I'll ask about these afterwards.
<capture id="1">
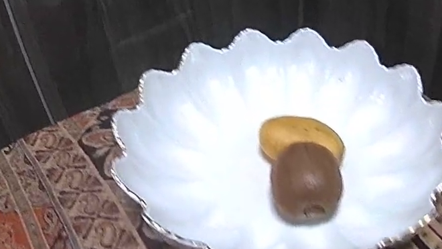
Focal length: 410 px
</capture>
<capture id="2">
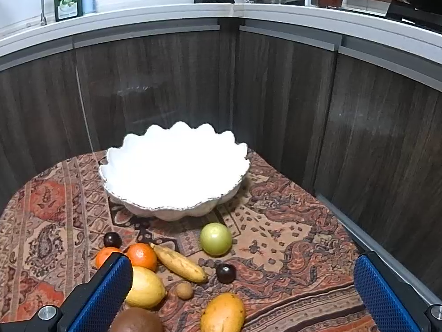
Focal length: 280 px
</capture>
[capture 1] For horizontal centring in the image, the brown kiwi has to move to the left.
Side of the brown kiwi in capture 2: left.
